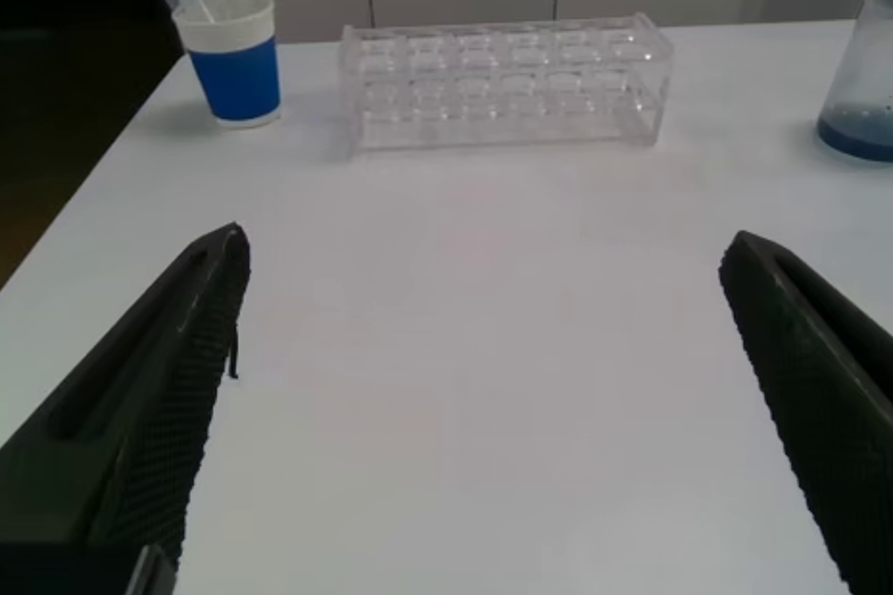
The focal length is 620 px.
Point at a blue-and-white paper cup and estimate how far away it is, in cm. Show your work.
Pixel: (231, 43)
Endpoints: (192, 63), (274, 57)
Size in pixels = √((274 − 192)² + (63 − 57)²) = 82 px
Real size ≈ 6.4 cm
Distance from the camera = focal length × real size / size in pixels = 620 × 6.4 / 82 = 48.4 cm
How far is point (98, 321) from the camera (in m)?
0.354
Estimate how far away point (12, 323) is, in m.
0.355
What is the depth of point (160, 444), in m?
0.080
